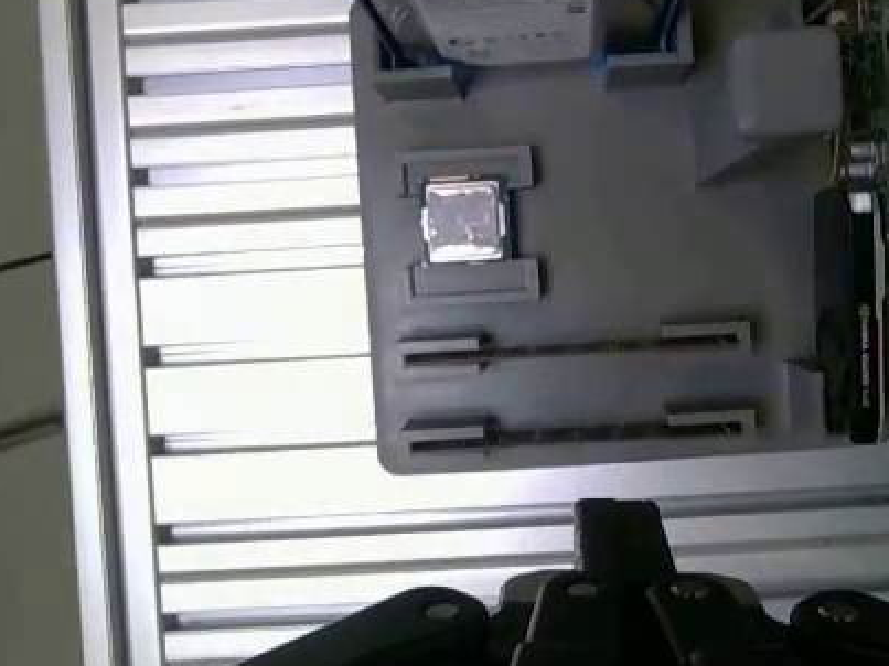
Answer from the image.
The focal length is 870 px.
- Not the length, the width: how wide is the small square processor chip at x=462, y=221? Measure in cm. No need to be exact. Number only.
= 3
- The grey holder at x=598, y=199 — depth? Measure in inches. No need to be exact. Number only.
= 15
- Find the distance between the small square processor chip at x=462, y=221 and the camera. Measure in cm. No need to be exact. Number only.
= 36
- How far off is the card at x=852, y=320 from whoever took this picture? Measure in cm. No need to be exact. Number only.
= 30
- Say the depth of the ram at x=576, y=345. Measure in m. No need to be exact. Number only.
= 0.37
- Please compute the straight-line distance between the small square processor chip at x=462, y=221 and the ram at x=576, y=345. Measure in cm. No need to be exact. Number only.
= 7
